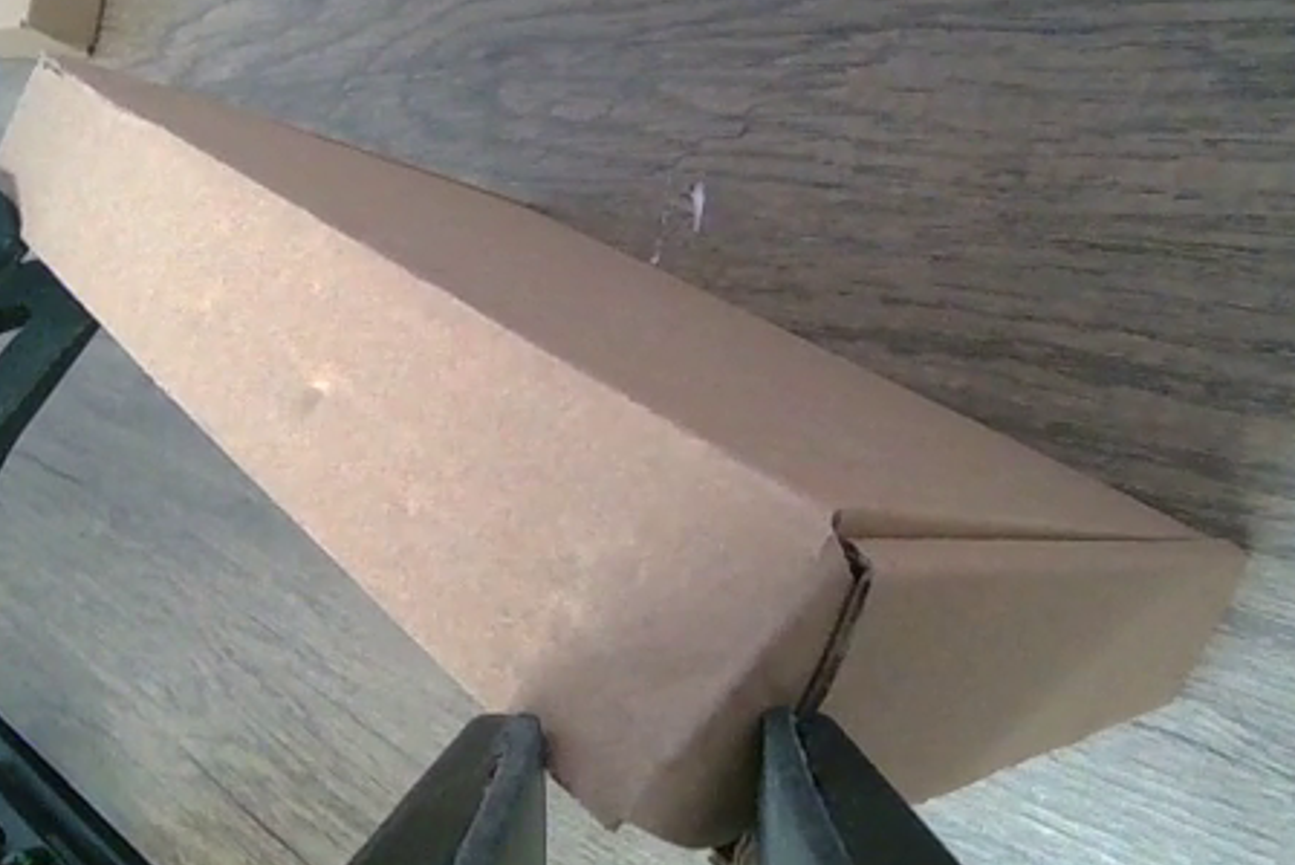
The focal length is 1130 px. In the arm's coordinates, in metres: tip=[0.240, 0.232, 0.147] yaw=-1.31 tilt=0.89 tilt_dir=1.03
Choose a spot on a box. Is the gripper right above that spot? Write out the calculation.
Box: at (634, 507)
Going straight down, the gripper lands at: (652, 777)
Error right in the image ~ -0.003 m
Error up in the image ~ 0.023 m
Image right, in the arm's axes = (cos(yaw), sin(yaw)) = (cos(-1.31), sin(-1.31)) = (0.258, -0.966)
Image up, in the arm's axes = (-sin(yaw), cos(yaw)) = (0.966, 0.258)
Move = error right * image right + error up * image up = -0.003 * (0.258, -0.966) + 0.023 * (0.966, 0.258) = (0.021, 0.009) m
Target = tip + move = (0.240, 0.232) + (0.021, 0.009) = (0.261, 0.241) m
Distance to move = sqrt(0.021**2 + 0.009**2) = 0.023 m
Lined up (within 0.02 m)? 0.023 >= 0.02, so no
